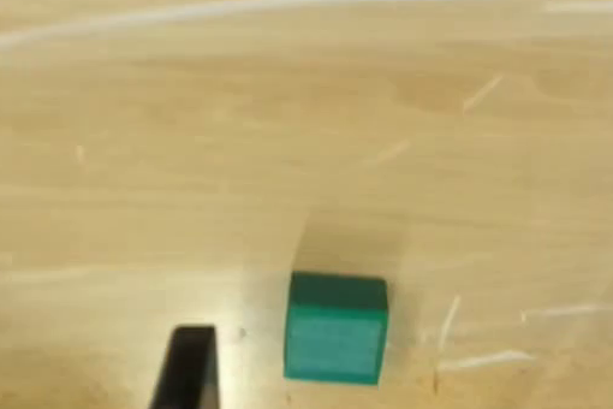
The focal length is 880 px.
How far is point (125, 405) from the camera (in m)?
0.401
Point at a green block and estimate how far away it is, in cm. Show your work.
Location: (335, 341)
Opposite edges: (332, 382), (340, 274)
Size in pixels = sqrt((340 - 332)**2 + (382 - 274)**2) = 108 px
Real size ~ 4.4 cm
Distance = focal length * real size / size in pixels = 880 * 4.4 / 108 = 35.9 cm
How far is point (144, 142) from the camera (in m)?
0.334
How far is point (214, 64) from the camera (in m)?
0.318
